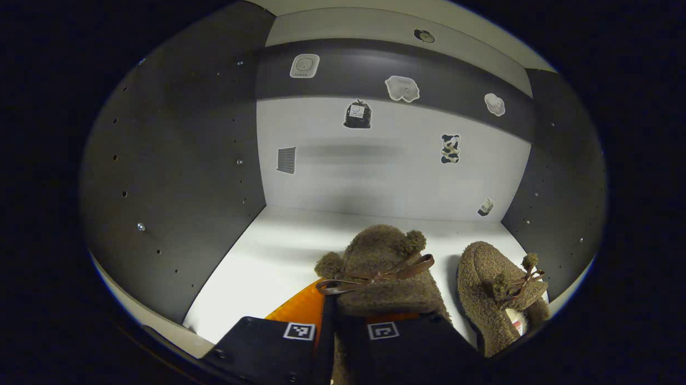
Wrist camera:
Is it more than 300 mm from the camera to point x=369, y=252? (Y/N) -> N.
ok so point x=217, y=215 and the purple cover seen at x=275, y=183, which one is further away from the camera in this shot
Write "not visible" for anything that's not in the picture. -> not visible
How far back from the lens is the stickered back panel seen at x=386, y=176? Write "not visible" for anything that's not in the picture. -> Roughly 274 mm.
